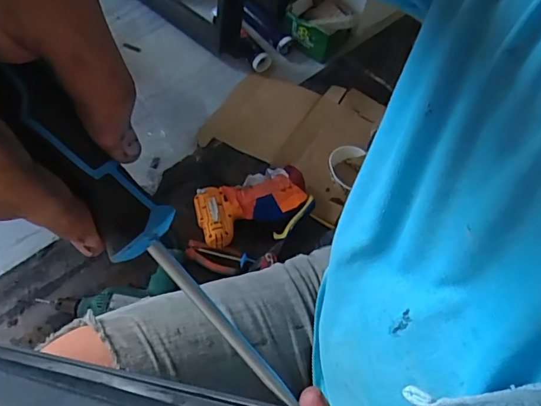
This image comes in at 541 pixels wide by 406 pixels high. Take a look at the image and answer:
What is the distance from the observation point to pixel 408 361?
0.31 m

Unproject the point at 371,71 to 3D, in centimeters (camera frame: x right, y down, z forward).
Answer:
(23.9, -31.1, 109.3)

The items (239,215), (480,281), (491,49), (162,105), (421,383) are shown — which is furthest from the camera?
(162,105)

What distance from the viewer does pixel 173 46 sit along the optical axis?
3.798ft

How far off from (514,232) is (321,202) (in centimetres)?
71.4

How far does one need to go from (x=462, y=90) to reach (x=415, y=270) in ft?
0.42

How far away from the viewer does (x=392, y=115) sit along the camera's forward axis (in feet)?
1.01

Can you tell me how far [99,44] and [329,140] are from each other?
88.7 centimetres

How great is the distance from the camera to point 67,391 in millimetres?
300

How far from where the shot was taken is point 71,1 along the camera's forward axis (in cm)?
13.2

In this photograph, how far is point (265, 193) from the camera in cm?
87.4

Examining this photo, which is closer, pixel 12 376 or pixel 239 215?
pixel 12 376

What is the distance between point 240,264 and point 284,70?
1.737ft

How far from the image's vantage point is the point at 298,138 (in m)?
1.04

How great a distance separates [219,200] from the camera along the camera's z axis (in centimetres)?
87.5

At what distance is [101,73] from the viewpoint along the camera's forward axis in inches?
5.63

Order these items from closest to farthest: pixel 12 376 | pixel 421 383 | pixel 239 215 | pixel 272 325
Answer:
pixel 421 383 → pixel 12 376 → pixel 272 325 → pixel 239 215

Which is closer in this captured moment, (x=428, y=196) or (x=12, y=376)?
(x=428, y=196)

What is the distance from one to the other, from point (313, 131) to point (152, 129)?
361 mm

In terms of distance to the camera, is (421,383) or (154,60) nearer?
(421,383)

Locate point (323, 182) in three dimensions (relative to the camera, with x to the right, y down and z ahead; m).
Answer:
(0.111, -0.043, 0.964)

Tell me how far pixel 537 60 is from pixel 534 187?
5.7 cm

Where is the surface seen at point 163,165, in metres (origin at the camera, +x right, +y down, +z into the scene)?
(-0.230, -0.081, 0.967)
